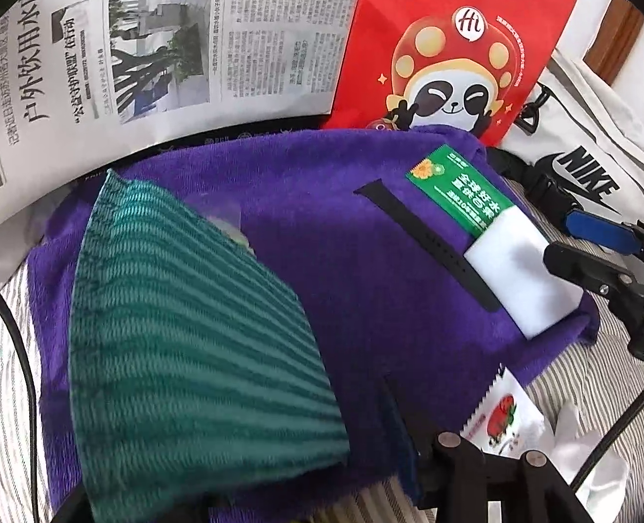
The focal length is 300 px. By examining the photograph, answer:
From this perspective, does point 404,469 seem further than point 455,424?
No

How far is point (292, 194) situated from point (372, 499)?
0.646 feet

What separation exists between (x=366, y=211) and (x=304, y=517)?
0.627 ft

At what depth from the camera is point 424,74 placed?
208 millimetres

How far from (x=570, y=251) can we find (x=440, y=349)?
0.095 m

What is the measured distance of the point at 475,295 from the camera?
0.192 m

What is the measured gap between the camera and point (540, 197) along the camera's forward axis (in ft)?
0.959

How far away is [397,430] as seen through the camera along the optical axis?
0.078 m

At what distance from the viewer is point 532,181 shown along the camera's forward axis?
299mm

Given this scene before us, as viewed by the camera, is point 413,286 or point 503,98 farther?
point 503,98

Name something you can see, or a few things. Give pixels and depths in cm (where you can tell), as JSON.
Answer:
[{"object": "green sachet", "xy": [465, 190], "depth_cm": 23.6}, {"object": "white sponge block", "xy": [520, 279], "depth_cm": 17.3}, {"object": "purple towel", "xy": [327, 269], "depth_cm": 18.1}, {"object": "green striped cloth", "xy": [189, 338]}, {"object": "strawberry sachet", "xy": [500, 417], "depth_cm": 11.0}, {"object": "black watch strap", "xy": [426, 244], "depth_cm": 21.0}]

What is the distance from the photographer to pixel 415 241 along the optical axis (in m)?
0.210

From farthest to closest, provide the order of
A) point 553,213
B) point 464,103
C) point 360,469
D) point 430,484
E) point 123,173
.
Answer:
point 553,213, point 464,103, point 123,173, point 360,469, point 430,484

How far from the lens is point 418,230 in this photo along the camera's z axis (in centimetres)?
21.7

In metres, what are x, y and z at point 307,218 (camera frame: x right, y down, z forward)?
(-0.009, -0.029, 0.202)

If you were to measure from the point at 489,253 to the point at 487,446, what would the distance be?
12.9 centimetres

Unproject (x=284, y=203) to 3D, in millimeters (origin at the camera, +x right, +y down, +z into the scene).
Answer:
(-26, -41, 206)

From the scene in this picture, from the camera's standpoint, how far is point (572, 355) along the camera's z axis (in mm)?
184
